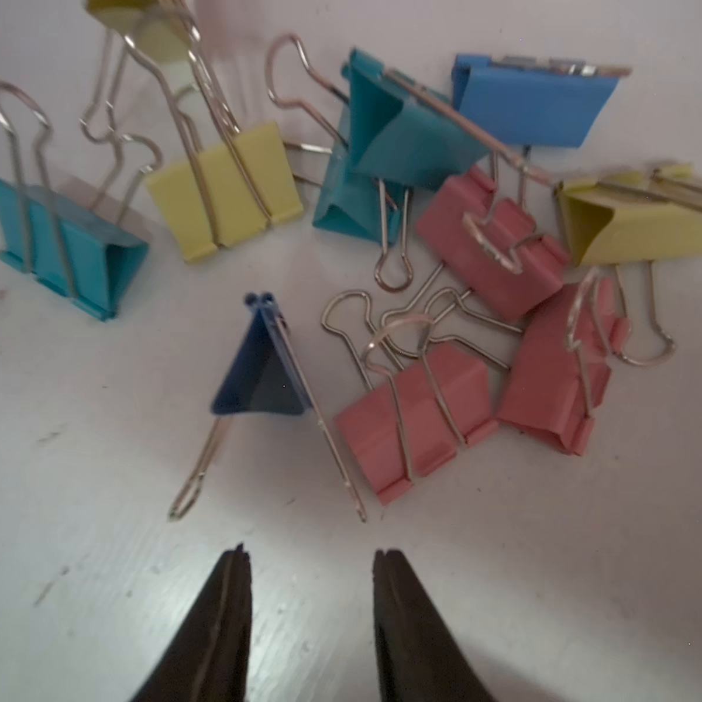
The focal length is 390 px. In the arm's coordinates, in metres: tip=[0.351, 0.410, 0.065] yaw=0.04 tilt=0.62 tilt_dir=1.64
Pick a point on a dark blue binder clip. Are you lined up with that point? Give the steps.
Dark blue binder clip: at (535, 100)
Where the gripper would land if lowered vertically: (327, 519)
Error right in the picture ≈ 0.078 m
Error up in the picture ≈ 0.144 m
Picture right, in the arm's axes = (cos(yaw), sin(yaw)) = (cos(0.04), sin(0.04)) = (0.999, 0.040)
Picture up, in the arm's axes = (-sin(yaw), cos(yaw)) = (-0.040, 0.999)
Move = error right × picture right + error up × picture up = 0.078 × (0.999, 0.040) + 0.144 × (-0.040, 0.999) = (0.072, 0.147) m
New position = tip + move = (0.351, 0.410) + (0.072, 0.147) = (0.423, 0.557) m
Distance to move = √(0.072² + 0.147²) = 0.164 m
Lined up (within 0.02 m)? 0.164 ≥ 0.02, so no
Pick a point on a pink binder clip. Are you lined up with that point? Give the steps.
Pink binder clip: at (422, 415)
Where the gripper would land if lowered vertically: (327, 519)
Error right in the picture ≈ 0.033 m
Error up in the picture ≈ 0.037 m
Picture right, in the arm's axes = (cos(yaw), sin(yaw)) = (cos(0.04), sin(0.04)) = (0.999, 0.040)
Picture up, in the arm's axes = (-sin(yaw), cos(yaw)) = (-0.040, 0.999)
Move = error right × picture right + error up × picture up = 0.033 × (0.999, 0.040) + 0.037 × (-0.040, 0.999) = (0.031, 0.038) m
New position = tip + move = (0.351, 0.410) + (0.031, 0.038) = (0.382, 0.448) m
Distance to move = √(0.031² + 0.038²) = 0.049 m
Lined up (within 0.02 m)? 0.049 ≥ 0.02, so no
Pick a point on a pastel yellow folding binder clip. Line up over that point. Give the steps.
Pastel yellow folding binder clip: at (223, 196)
Where the gripper would land if lowered vertically: (327, 519)
Error right in the picture ≈ -0.039 m
Error up in the picture ≈ 0.112 m
Picture right, in the arm's axes = (cos(yaw), sin(yaw)) = (cos(0.04), sin(0.04)) = (0.999, 0.040)
Picture up, in the arm's axes = (-sin(yaw), cos(yaw)) = (-0.040, 0.999)
Move = error right × picture right + error up × picture up = -0.039 × (0.999, 0.040) + 0.112 × (-0.040, 0.999) = (-0.043, 0.110) m
New position = tip + move = (0.351, 0.410) + (-0.043, 0.110) = (0.308, 0.520) m
Distance to move = √((-0.043)² + 0.110²) = 0.118 m
Lined up before moving (within 0.02 m)? 0.118 ≥ 0.02, so no
